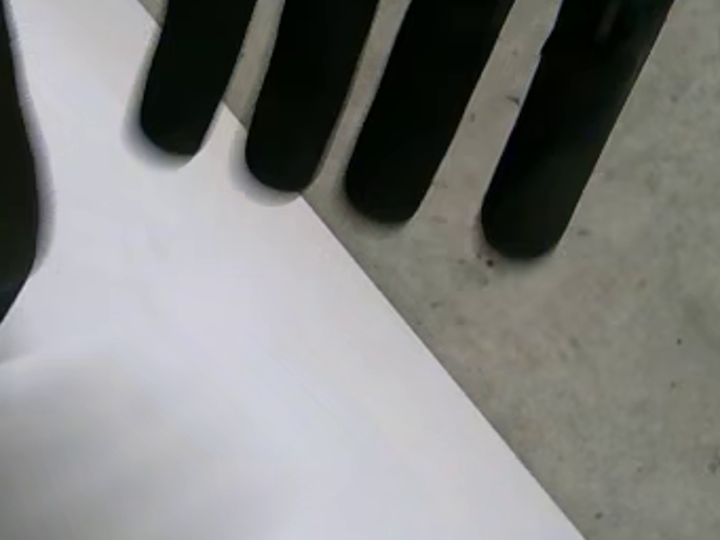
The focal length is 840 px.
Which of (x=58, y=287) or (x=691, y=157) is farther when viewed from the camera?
(x=691, y=157)

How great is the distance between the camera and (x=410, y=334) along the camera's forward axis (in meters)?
0.648

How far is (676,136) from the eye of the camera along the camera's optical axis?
1.923 ft

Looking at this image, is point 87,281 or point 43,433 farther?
point 87,281

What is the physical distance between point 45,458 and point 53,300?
3.32 inches

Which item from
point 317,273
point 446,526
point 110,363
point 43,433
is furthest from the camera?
point 317,273

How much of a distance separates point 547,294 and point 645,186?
9.8cm

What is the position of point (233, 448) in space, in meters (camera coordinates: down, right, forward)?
(0.076, -0.054, 0.350)

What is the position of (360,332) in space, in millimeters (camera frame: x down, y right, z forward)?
(42, -1, 562)

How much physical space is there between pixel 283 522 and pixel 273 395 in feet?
0.263

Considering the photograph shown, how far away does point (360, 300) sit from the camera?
2.001ft

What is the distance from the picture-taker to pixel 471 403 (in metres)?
0.644

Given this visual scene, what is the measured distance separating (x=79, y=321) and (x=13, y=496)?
0.100m

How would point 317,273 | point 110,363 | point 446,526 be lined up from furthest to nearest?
1. point 317,273
2. point 446,526
3. point 110,363

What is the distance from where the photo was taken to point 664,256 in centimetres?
59.4

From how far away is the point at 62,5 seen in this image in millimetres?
573

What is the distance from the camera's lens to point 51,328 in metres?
0.315

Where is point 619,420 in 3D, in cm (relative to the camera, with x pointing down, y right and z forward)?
(10.6, 17.9, 61.2)

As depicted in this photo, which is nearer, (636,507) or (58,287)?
(58,287)

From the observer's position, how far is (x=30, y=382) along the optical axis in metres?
0.285

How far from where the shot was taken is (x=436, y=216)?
25.68 inches

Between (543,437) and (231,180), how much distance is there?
29.5cm

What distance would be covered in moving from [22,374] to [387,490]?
210mm
